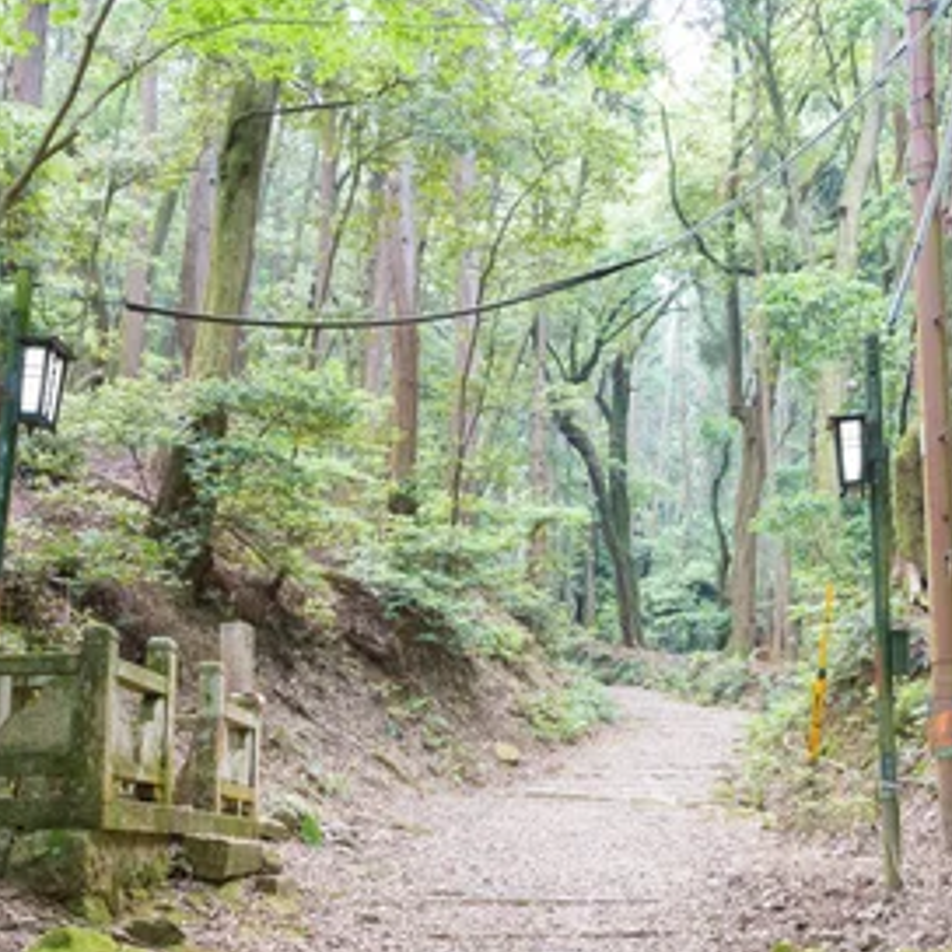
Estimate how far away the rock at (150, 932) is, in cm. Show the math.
Opposite edges: (123, 934), (183, 930)
Physical size ≈ 30.0 cm
Size in the image = √((183 − 123)² + (934 − 930)²) = 60 px
Focal length ≈ 1270 px
Distance from the camera = focal length × physical size / size in the image = 1270 × 30.0 / 60 = 635.0 cm
